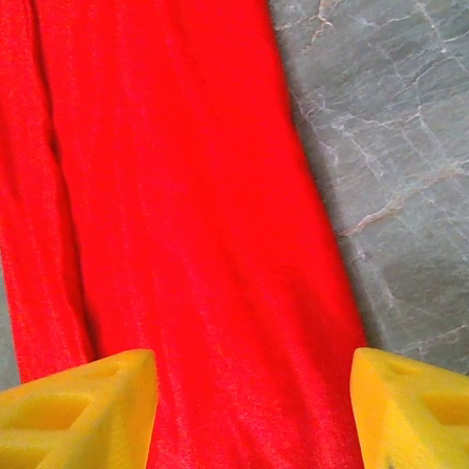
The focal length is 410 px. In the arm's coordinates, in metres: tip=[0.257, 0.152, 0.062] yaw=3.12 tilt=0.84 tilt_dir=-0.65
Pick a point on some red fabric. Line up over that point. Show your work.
Red fabric: pixel (162, 222)
Where the gripper would land: (346, 329)
Gap right in the picture ≈ -0.085 m
Gap up in the picture ≈ 0.031 m
Picture right, in the arm's axes = (cos(yaw), sin(yaw)) = (cos(3.12), sin(3.12)) = (-1.000, 0.022)
Picture up, in the arm's axes = (-sin(yaw), cos(yaw)) = (-0.022, -1.000)
Move = gap right × picture right + gap up × picture up = -0.085 × (-1.000, 0.022) + 0.031 × (-0.022, -1.000) = (0.084, -0.033) m
Target = tip + move = (0.257, 0.152) + (0.084, -0.033) = (0.341, 0.119) m
Distance to move = √(0.084² + (-0.033)²) = 0.090 m
Lined up before the move (within 0.02 m)? 0.090 ≥ 0.02, so no
